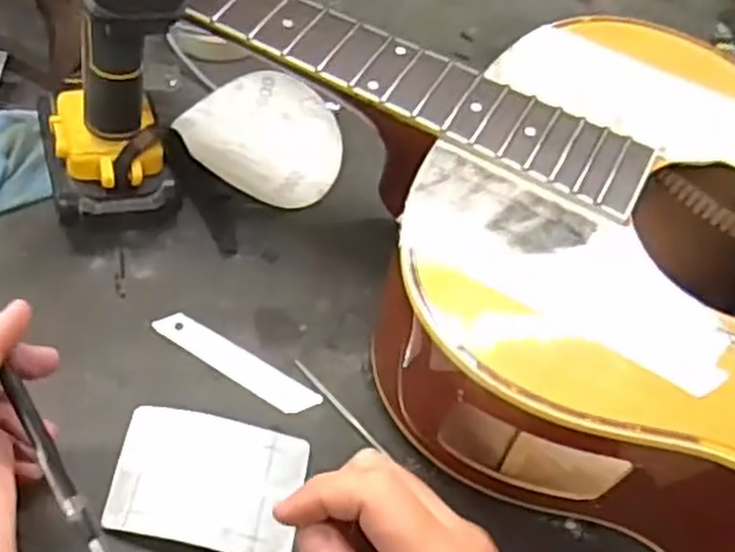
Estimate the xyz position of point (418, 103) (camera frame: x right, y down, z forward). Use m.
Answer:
(0.026, -0.091, 0.420)

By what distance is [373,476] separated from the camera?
1.072 feet

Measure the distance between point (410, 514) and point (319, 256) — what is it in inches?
8.41

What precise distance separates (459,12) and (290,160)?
22.6cm

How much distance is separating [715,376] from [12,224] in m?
0.400

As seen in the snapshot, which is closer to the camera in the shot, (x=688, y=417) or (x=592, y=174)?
(x=688, y=417)

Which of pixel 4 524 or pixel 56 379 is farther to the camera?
pixel 56 379

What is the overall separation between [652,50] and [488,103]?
0.124m

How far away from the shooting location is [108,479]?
39.5 centimetres

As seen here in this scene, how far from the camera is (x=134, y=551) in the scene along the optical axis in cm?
37.9

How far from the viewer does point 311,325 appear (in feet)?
1.536

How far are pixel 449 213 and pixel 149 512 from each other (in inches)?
8.30

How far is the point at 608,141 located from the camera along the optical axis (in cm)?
42.7

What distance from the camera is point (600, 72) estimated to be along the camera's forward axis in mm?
459

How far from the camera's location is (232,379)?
443 mm

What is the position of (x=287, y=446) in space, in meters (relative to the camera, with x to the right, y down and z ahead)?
(-0.043, 0.092, 0.418)

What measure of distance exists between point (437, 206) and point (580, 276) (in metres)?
0.074

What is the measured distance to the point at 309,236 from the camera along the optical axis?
0.504m

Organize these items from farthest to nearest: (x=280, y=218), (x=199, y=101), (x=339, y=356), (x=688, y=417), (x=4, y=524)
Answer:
(x=199, y=101), (x=280, y=218), (x=339, y=356), (x=688, y=417), (x=4, y=524)

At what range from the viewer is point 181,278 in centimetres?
47.5

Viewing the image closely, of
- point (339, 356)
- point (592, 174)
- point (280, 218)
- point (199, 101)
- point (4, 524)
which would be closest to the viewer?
point (4, 524)

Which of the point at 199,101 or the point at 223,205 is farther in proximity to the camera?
the point at 199,101

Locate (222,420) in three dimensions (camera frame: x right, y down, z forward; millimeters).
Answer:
(-79, 79, 422)
